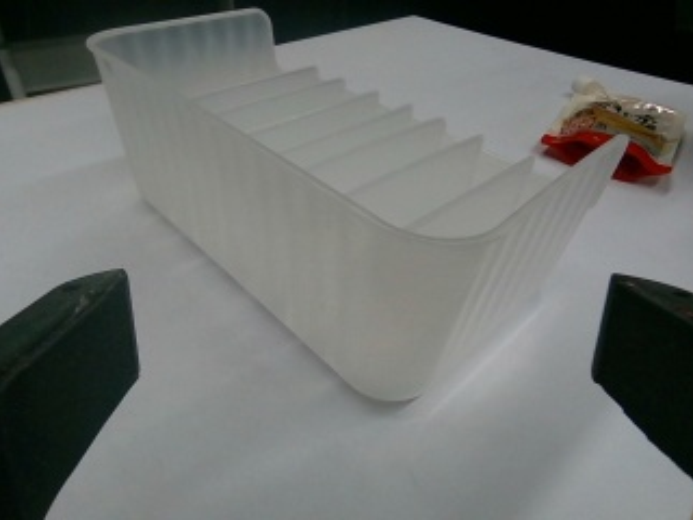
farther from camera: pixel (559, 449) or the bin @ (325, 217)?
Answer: Pixel (559, 449)
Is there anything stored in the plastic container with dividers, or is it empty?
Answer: It's empty
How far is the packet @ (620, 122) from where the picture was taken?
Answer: 37.0 centimeters
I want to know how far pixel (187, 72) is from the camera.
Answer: 27.2 centimeters
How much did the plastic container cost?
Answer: The photo doesn't show a price, so I can't tell what it cost.
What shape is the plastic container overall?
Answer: A long rectangular box with rounded corners
